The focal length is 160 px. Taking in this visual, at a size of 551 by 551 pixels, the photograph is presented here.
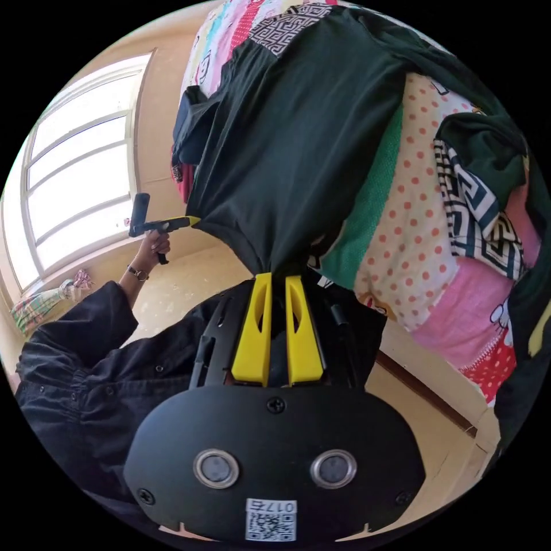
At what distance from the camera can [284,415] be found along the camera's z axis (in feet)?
0.133

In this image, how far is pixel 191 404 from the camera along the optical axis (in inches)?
1.63

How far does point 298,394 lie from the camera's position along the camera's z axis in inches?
1.84

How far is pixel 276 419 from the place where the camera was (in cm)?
3.9

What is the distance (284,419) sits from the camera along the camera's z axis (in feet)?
0.129

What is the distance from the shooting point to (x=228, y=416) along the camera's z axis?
40 mm

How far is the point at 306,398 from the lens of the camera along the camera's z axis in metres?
0.045

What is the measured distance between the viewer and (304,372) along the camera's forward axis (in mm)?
60

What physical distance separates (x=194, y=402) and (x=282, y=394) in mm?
31

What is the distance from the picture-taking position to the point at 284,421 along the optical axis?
39 mm

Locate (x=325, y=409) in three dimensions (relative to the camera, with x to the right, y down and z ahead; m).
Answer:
(0.017, 0.043, 0.041)

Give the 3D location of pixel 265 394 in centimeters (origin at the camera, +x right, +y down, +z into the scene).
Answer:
(-0.3, 3.9, 4.7)

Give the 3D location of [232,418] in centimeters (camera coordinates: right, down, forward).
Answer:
(-1.3, 4.4, 3.9)
